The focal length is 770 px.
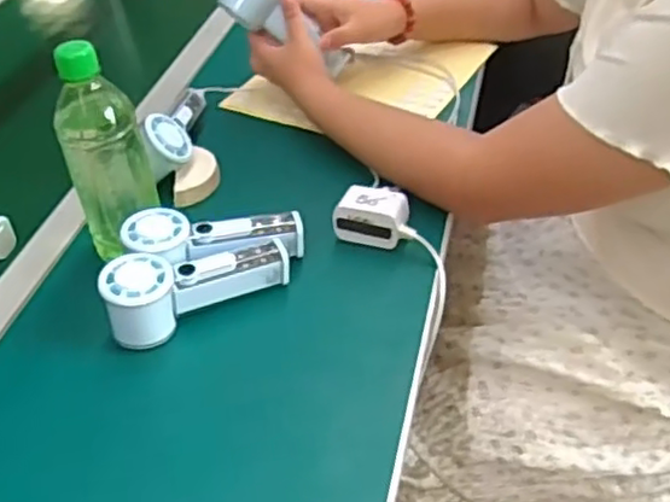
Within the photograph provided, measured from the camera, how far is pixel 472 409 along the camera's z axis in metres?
0.772

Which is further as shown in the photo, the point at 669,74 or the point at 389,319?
the point at 389,319

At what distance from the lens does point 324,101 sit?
0.770 metres

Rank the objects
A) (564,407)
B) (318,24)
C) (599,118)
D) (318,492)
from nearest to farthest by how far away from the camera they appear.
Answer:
(318,492) → (599,118) → (564,407) → (318,24)

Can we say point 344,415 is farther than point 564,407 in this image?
No

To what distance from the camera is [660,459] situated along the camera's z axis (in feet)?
2.510

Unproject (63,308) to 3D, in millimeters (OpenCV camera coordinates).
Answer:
(-237, 50, 662)

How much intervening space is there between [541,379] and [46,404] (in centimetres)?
45.4

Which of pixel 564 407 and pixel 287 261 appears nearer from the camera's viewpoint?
pixel 287 261

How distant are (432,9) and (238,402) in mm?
565

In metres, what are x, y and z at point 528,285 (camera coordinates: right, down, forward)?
(0.209, 0.037, 0.851)

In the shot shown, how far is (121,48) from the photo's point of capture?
61.92 inches

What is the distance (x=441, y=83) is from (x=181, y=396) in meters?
0.479

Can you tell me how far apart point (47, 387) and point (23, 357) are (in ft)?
0.128

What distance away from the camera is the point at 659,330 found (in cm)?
75.6

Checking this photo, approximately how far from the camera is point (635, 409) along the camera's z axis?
29.64 inches

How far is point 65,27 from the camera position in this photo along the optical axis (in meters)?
1.433

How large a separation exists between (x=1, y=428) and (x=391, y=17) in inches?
22.82

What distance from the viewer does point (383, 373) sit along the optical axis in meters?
0.592

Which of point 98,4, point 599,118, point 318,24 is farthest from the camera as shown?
point 98,4

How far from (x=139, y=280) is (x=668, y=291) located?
48.6 centimetres

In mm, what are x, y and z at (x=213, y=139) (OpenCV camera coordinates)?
(-135, -123, 844)

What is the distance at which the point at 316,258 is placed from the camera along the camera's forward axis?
0.686 meters
